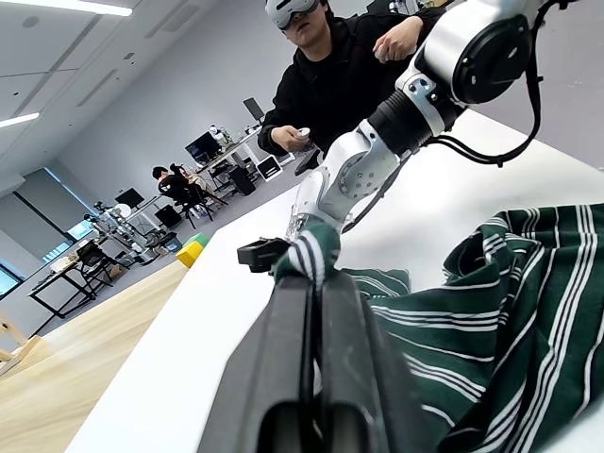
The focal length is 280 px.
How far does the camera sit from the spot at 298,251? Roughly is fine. 3 in.
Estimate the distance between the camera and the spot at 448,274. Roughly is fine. 11 in.
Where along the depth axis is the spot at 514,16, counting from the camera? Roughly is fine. 9 in.
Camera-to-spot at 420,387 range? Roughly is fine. 8 in.
